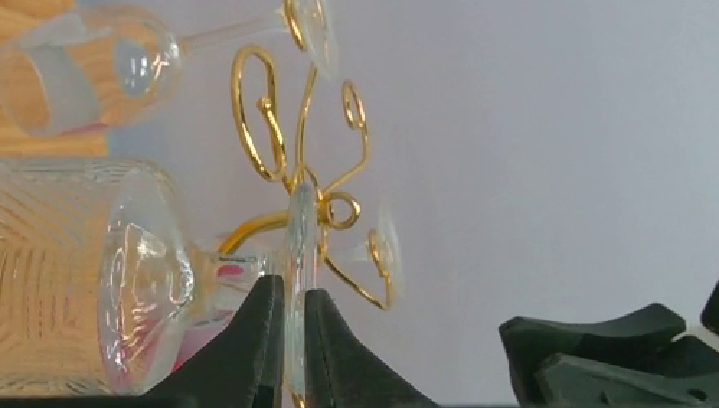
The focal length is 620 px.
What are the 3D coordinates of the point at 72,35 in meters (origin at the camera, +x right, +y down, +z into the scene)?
(-0.149, -0.088, 0.311)

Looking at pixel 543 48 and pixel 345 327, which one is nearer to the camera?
pixel 345 327

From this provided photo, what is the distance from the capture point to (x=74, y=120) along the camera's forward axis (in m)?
0.325

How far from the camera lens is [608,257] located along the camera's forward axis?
0.694 m

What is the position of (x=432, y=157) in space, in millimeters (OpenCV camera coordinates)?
(80, -52, 716)

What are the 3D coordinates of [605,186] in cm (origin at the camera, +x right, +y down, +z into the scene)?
(25.8, -1.8, 68.7)

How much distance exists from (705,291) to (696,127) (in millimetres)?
170

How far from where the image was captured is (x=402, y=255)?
73.5cm

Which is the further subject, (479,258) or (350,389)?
(479,258)

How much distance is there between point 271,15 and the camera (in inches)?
28.77

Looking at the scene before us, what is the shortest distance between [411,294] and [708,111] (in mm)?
359

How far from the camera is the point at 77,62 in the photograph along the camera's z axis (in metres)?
0.310

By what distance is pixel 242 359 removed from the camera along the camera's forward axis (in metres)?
0.094

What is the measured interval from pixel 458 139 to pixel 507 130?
0.052 metres

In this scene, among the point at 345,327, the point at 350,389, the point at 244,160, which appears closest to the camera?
the point at 350,389

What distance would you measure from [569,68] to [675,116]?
11.4cm

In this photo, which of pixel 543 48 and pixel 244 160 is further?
pixel 244 160

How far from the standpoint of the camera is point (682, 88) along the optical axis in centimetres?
66.3

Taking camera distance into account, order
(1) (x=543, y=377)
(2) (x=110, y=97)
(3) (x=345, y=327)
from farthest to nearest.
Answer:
1. (2) (x=110, y=97)
2. (1) (x=543, y=377)
3. (3) (x=345, y=327)

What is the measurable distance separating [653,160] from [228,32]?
19.36 inches

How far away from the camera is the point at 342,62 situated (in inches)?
28.44

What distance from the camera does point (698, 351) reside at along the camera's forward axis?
0.348m

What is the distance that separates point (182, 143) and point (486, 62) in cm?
37.2
